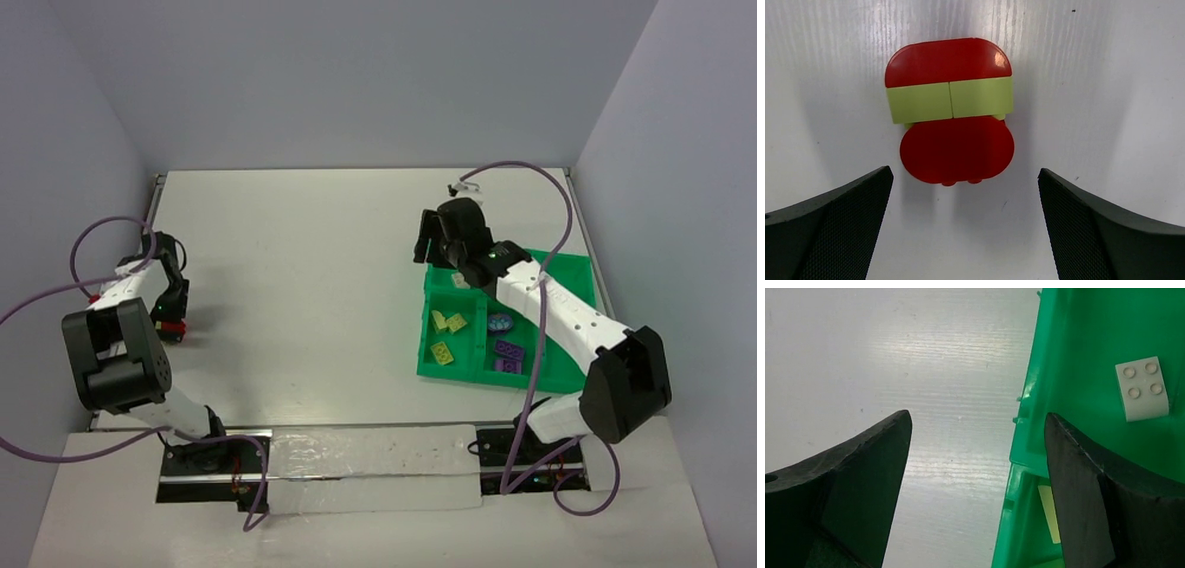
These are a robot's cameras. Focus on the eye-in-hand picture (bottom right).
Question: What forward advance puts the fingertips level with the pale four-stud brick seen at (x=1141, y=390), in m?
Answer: about 0.077 metres

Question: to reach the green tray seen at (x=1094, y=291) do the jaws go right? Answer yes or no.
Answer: yes

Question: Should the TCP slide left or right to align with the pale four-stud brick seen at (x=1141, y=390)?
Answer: right

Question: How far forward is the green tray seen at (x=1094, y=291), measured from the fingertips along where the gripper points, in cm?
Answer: about 16.1 centimetres

